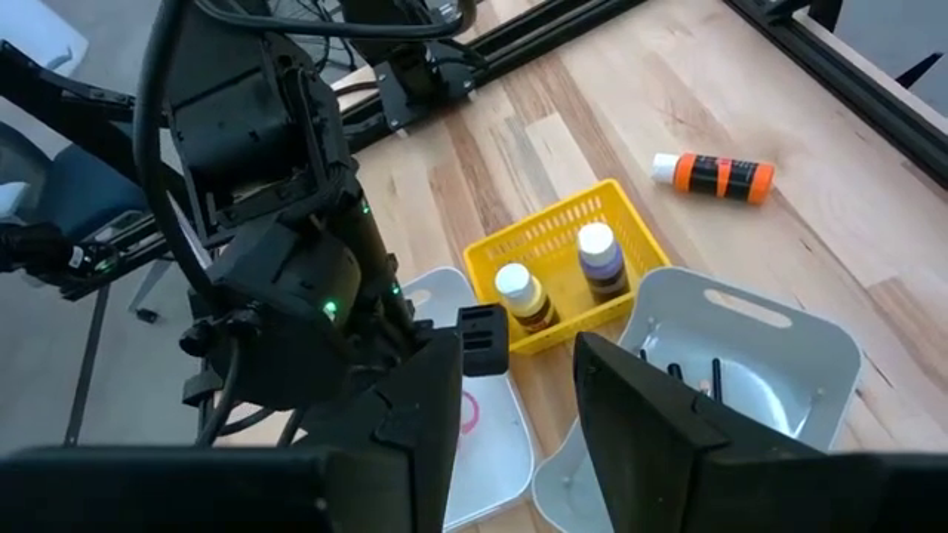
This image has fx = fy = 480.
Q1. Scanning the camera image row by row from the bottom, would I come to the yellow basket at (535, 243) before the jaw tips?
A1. No.

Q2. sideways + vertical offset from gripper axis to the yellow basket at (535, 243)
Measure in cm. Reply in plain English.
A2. Go 4.7 cm to the right and 8.4 cm down.

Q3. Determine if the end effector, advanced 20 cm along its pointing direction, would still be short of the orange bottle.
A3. yes

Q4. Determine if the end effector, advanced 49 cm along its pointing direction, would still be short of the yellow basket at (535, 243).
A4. no

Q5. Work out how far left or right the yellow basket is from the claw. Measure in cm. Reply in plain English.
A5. Around 4.7 cm to the right.

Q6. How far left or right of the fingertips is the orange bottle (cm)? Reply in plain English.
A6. Best guess: 21.3 cm to the right.

